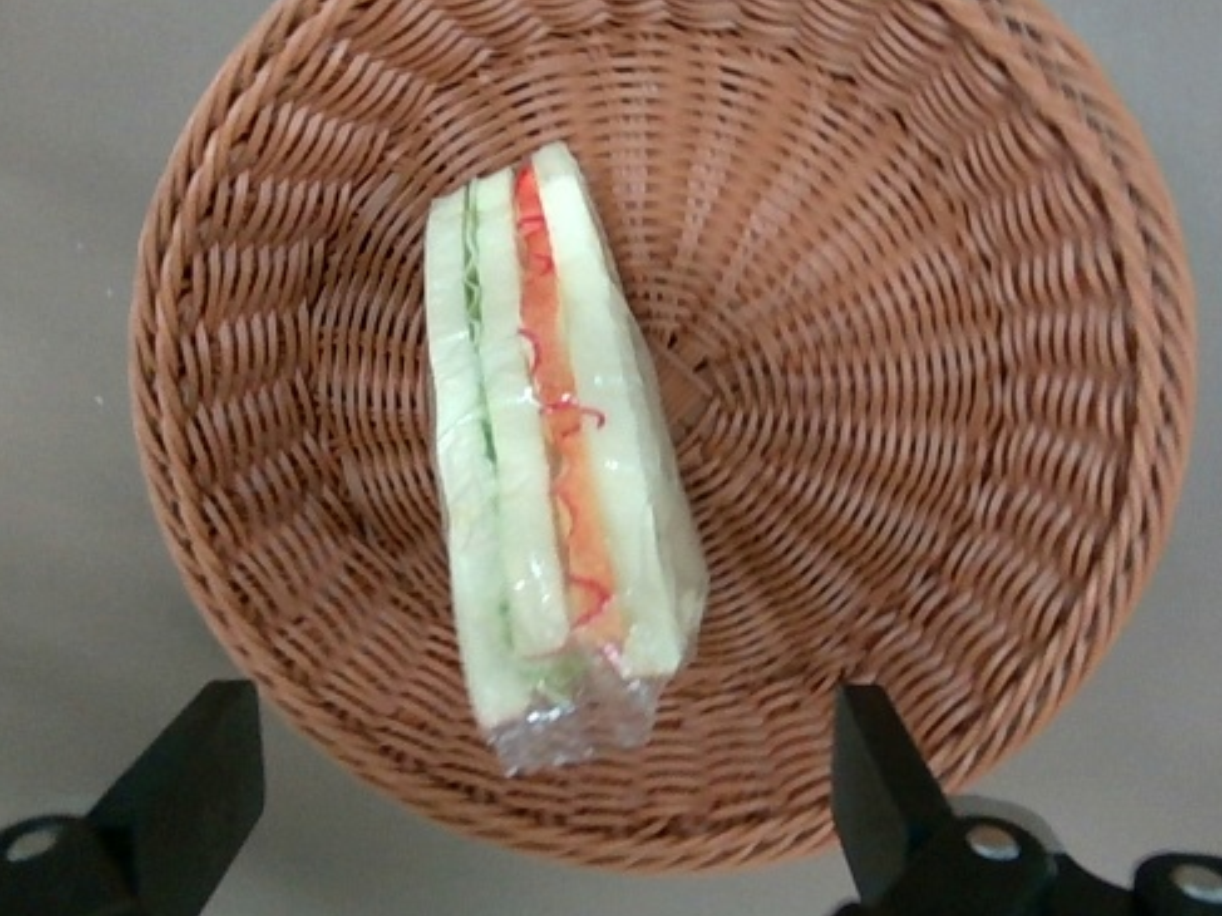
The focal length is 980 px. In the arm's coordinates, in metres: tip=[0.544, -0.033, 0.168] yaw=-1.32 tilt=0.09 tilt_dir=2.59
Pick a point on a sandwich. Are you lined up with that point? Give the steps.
Sandwich: pixel (545, 450)
Where the gripper would land: (583, 577)
Error right in the picture ≈ -0.011 m
Error up in the picture ≈ 0.023 m
Picture right, in the arm's axes = (cos(yaw), sin(yaw)) = (cos(-1.32), sin(-1.32)) = (0.248, -0.969)
Picture up, in the arm's axes = (-sin(yaw), cos(yaw)) = (0.969, 0.248)
Move = error right · picture right + error up · picture up = -0.011 · (0.248, -0.969) + 0.023 · (0.969, 0.248) = (0.020, 0.016) m
Goal = tip + move = (0.544, -0.033) + (0.020, 0.016) = (0.564, -0.017) m
Length of the move = √(0.020² + 0.016²) = 0.026 m
Lined up (within 0.02 m)? 0.026 ≥ 0.02, so no
